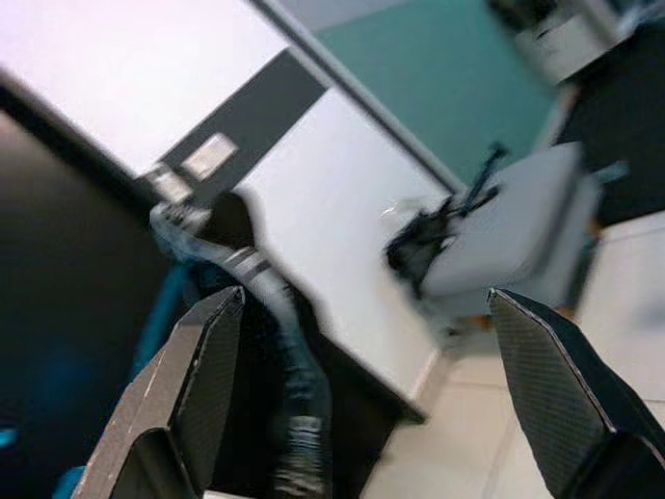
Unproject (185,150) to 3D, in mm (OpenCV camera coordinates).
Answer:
(-418, -268, 1191)

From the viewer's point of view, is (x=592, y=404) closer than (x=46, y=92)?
Yes

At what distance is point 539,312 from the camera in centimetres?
9.6

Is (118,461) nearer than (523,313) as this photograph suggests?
Yes

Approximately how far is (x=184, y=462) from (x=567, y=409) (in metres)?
0.071

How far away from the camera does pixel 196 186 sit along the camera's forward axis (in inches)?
46.65

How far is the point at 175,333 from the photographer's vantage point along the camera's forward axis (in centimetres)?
8.8

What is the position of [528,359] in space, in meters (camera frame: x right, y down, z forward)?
(0.044, 0.026, 0.094)

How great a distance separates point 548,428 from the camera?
0.276ft

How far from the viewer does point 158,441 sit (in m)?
0.068

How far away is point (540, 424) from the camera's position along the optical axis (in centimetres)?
8.7

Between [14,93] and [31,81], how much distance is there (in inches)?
2.15

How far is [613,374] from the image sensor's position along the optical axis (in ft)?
0.252

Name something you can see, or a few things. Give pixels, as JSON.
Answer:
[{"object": "grey seat", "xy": [513, 233]}]

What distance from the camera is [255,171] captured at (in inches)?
49.92

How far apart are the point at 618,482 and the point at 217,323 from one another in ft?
0.262

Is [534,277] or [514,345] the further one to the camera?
[534,277]
